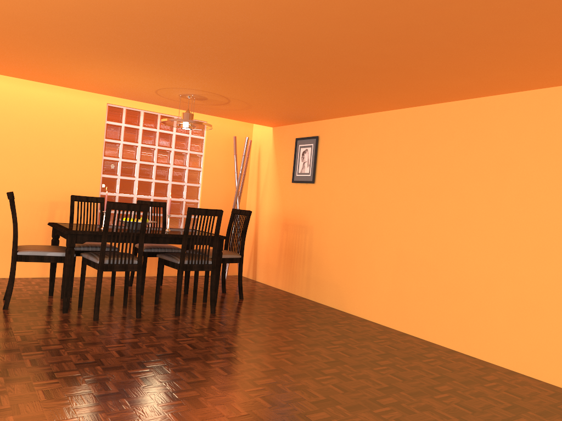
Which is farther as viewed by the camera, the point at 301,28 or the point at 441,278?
the point at 441,278

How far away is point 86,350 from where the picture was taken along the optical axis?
2636mm

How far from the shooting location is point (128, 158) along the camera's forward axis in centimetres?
494

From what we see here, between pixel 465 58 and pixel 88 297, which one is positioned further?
pixel 88 297

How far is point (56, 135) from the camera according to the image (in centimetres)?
453

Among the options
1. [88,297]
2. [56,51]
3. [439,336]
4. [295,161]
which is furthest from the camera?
[295,161]

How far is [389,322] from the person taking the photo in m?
3.79

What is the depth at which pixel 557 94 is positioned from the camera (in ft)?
9.32

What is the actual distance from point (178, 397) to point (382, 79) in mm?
2161

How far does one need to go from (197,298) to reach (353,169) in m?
1.76

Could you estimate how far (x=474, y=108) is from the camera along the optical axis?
130 inches

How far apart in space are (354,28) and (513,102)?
1.42 metres

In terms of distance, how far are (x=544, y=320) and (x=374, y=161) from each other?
1.77 m

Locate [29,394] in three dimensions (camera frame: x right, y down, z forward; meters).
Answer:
(-1.05, 0.77, 2.03)

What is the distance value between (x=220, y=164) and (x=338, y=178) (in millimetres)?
1647

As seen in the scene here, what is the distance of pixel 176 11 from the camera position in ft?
7.23

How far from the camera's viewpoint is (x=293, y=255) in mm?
4887

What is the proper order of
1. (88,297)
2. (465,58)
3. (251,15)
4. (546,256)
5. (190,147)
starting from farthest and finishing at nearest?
(190,147) > (88,297) > (546,256) > (465,58) > (251,15)

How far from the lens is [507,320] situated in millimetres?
3002

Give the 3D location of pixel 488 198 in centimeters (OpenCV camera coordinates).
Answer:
(135, -8, 316)

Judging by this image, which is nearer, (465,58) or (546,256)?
(465,58)

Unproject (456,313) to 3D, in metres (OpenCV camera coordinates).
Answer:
(1.19, 0.70, 3.30)

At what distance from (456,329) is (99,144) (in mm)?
3603
